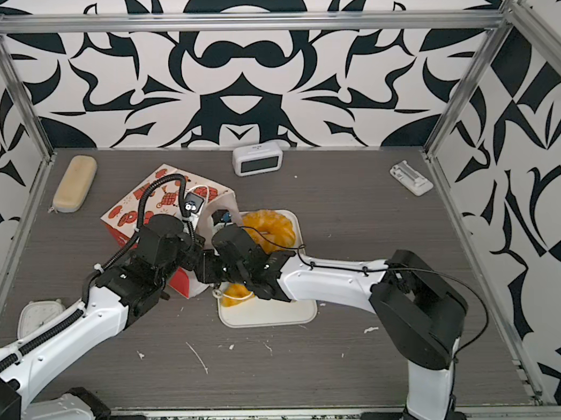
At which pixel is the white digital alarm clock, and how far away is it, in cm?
(267, 158), 112.1 cm
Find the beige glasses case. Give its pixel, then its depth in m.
(76, 181), 1.108 m
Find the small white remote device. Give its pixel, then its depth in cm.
(414, 181), 113.5 cm
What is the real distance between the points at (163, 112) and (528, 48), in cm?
88.2
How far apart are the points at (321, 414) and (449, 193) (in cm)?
76.1
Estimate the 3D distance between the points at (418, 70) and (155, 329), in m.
0.93
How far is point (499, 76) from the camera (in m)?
1.00
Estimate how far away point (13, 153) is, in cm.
109.2
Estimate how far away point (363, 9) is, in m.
0.95
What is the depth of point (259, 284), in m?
0.68
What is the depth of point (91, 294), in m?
0.57
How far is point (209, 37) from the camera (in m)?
1.00
